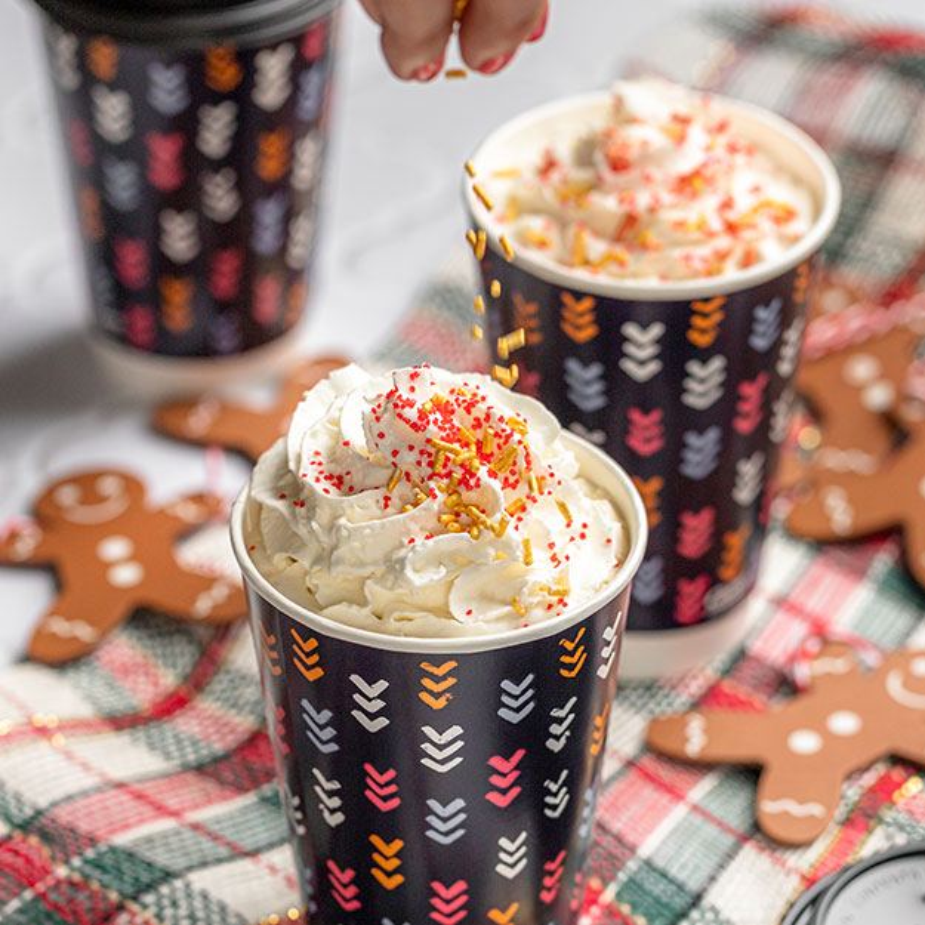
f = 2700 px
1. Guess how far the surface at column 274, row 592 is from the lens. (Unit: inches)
About 21.8 inches
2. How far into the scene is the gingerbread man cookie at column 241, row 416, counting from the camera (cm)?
About 79.0 centimetres
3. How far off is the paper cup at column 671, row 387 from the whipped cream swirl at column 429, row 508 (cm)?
About 11.4 centimetres
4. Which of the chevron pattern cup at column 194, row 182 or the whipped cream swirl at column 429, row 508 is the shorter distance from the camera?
The whipped cream swirl
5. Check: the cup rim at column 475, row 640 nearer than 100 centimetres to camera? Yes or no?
Yes
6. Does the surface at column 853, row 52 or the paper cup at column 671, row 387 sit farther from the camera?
The surface at column 853, row 52
